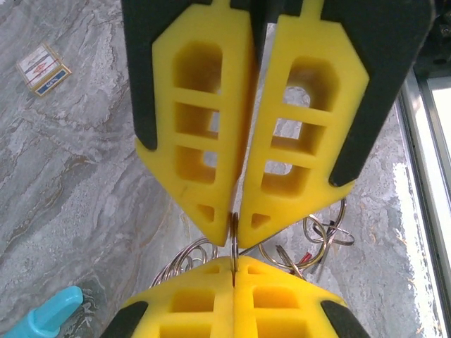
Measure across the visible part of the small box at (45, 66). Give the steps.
Real size ≈ 6.1 cm
Edge pixels: (25, 83), (58, 57)
Size in pixels = sqrt((58 - 25)^2 + (83 - 57)^2) = 42 px
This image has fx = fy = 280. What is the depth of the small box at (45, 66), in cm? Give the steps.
Depth = focal length * real size / size in pixels = 280 * 6.1 / 42 = 40.7 cm
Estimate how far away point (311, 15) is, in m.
0.049
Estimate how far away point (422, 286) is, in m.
0.195
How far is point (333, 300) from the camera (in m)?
0.064
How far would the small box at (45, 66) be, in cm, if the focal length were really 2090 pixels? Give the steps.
Depth = focal length * real size / size in pixels = 2090 * 6.1 / 42 = 303.5 cm
